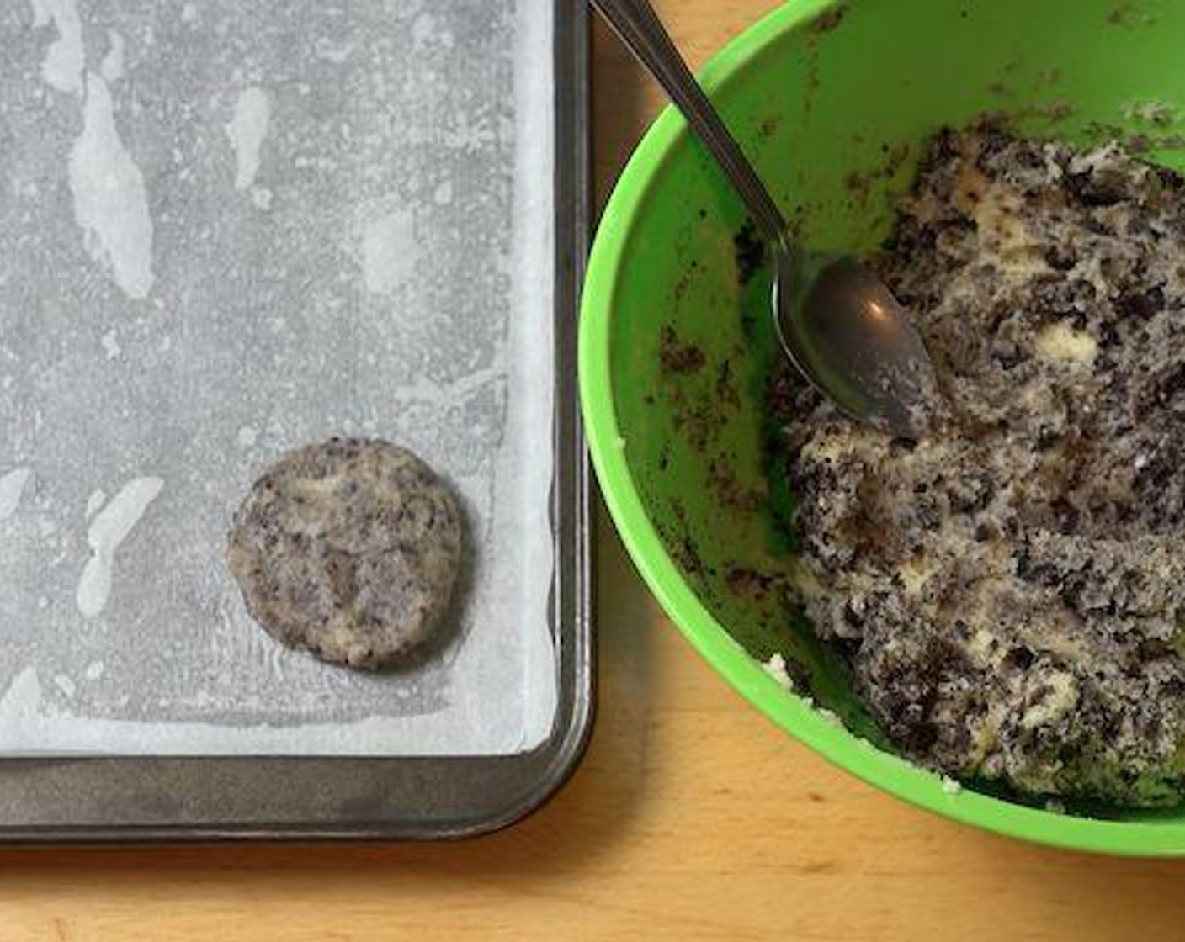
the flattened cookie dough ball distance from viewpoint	26.4 in.
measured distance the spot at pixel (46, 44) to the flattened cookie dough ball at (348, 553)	7.4 in.
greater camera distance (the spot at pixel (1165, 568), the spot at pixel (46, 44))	The spot at pixel (46, 44).
